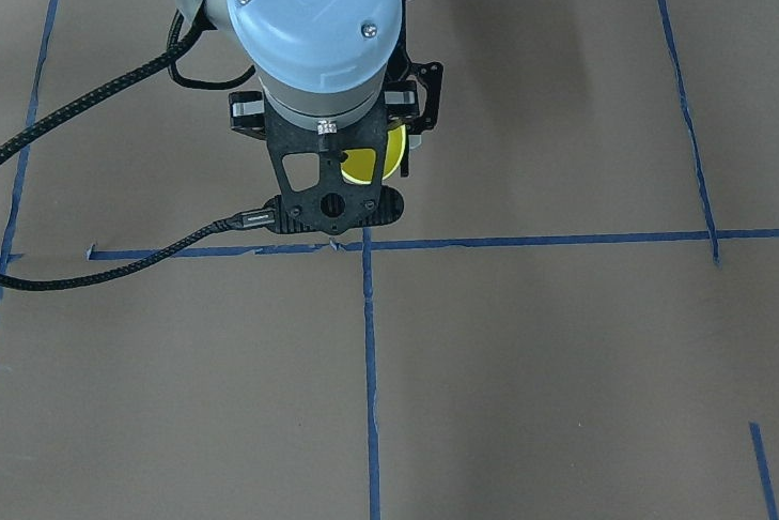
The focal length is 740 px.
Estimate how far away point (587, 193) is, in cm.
87.5
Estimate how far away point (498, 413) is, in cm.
76.8
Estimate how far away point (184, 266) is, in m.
0.813
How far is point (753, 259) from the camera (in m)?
0.846
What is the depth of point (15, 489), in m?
0.724
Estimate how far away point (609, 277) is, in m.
0.833
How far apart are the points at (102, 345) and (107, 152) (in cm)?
22.6
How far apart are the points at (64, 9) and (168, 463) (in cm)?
57.1
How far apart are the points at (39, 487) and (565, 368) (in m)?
0.541
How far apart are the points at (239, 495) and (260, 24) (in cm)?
58.1
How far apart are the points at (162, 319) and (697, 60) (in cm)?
72.4
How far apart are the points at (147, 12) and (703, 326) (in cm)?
77.4
